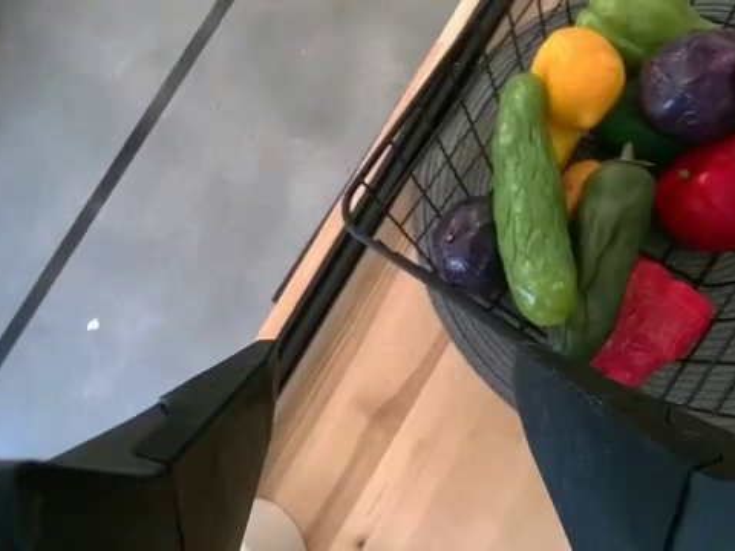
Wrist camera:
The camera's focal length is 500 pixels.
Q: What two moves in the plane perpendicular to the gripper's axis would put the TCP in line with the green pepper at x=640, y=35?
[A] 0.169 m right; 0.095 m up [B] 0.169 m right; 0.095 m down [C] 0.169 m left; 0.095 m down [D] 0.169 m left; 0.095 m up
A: A
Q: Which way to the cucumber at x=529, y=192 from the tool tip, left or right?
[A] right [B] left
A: A
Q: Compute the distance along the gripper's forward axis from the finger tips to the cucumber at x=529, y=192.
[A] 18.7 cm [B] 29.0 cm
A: A
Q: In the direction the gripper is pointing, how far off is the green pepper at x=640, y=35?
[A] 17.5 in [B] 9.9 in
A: B
